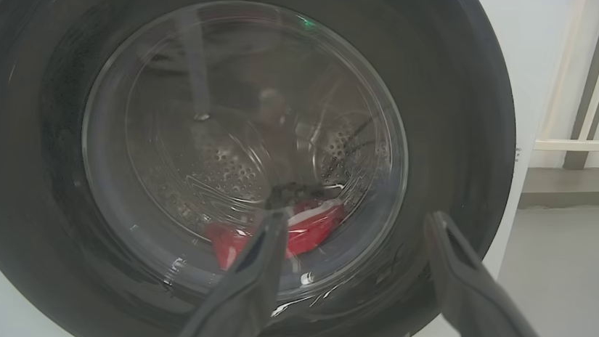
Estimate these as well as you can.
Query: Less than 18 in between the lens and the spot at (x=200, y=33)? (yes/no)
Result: Yes
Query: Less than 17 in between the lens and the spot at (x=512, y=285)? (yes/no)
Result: No
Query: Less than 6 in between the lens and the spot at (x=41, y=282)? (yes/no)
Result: No
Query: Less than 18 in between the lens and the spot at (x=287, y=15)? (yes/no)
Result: Yes
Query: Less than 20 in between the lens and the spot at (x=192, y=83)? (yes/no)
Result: Yes
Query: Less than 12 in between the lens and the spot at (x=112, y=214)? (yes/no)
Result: No
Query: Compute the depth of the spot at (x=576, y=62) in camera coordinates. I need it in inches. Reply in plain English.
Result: It's 48.1 in away.
